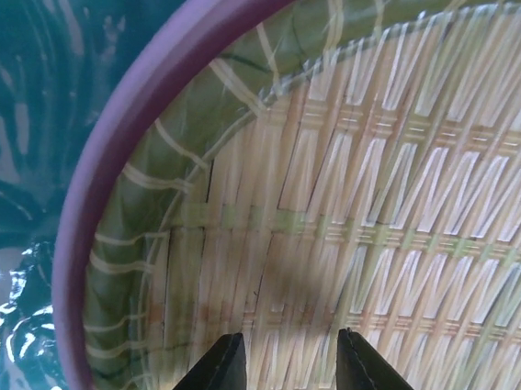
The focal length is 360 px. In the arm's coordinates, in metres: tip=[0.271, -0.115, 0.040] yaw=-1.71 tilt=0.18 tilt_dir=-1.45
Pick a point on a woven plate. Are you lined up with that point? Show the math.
Woven plate: at (368, 173)
Going straight down, the gripper lands at: (288, 342)
Offset right in the picture ≈ 0.018 m
Offset up in the picture ≈ 0.048 m
Picture right, in the arm's axes = (cos(yaw), sin(yaw)) = (cos(-1.71), sin(-1.71)) = (-0.139, -0.990)
Picture up, in the arm's axes = (-sin(yaw), cos(yaw)) = (0.990, -0.139)
Move = offset right × picture right + offset up × picture up = 0.018 × (-0.139, -0.990) + 0.048 × (0.990, -0.139) = (0.045, -0.024) m
Target = tip + move = (0.271, -0.115) + (0.045, -0.024) = (0.316, -0.139) m
Length of the move = √(0.045² + (-0.024)²) = 0.051 m
Lined up (within 0.02 m)? 0.051 ≥ 0.02, so no
